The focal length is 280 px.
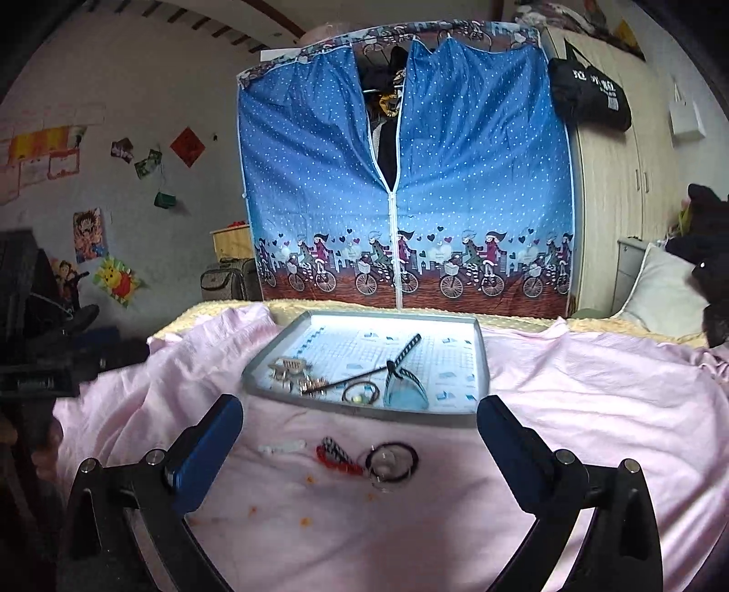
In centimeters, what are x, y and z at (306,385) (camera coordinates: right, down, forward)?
(-7.5, 9.5, 37.8)

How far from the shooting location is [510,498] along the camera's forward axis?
19.1 centimetres

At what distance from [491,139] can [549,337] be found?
844 mm

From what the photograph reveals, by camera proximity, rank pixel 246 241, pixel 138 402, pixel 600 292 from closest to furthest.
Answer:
pixel 138 402
pixel 600 292
pixel 246 241

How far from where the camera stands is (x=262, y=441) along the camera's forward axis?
0.304 metres

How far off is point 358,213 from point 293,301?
57.0cm

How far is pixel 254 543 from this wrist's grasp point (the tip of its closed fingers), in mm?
169

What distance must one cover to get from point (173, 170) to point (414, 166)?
6.970 ft

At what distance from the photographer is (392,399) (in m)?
0.343

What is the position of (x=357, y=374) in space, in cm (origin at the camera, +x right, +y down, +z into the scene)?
(-0.3, 8.6, 42.0)

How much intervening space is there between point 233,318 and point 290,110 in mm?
1067

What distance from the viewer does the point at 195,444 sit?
6.8 cm

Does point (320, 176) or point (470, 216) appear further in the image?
point (320, 176)

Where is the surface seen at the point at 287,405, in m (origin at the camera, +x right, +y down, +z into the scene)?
(-0.100, 0.121, 0.366)

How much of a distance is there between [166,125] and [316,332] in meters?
2.567

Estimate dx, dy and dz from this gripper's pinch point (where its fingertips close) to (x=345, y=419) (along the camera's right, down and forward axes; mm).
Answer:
(-20, 92, 209)

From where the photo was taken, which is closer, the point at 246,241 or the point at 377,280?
the point at 377,280

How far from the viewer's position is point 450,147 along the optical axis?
35.88 inches

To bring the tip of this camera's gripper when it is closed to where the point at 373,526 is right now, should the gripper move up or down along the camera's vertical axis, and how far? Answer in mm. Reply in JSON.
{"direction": "down", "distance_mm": 139}

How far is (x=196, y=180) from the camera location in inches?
80.81

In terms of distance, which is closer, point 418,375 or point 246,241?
point 418,375

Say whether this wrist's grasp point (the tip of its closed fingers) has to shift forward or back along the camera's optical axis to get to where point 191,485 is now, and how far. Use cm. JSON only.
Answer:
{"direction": "back", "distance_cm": 7.0}

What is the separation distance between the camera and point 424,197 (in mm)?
991

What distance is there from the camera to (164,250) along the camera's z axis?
1865mm

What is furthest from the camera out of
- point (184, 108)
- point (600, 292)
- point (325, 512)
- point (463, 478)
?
point (184, 108)

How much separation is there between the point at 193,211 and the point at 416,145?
2.102 metres

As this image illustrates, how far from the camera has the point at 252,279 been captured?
4.840 feet
